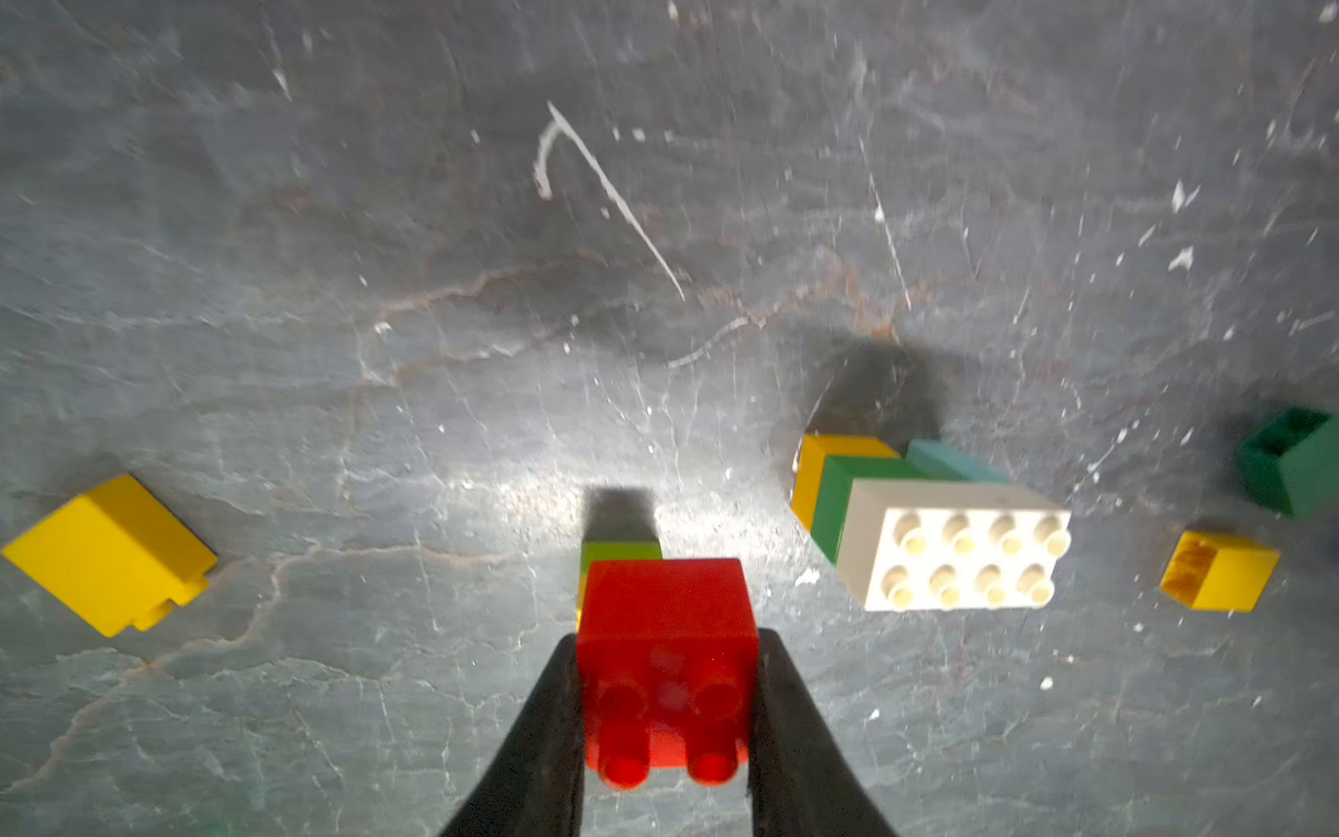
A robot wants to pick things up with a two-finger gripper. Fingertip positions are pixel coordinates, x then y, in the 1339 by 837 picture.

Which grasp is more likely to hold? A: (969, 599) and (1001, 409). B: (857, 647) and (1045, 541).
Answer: A

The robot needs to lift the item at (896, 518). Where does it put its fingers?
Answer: [[817, 575], [1013, 447]]

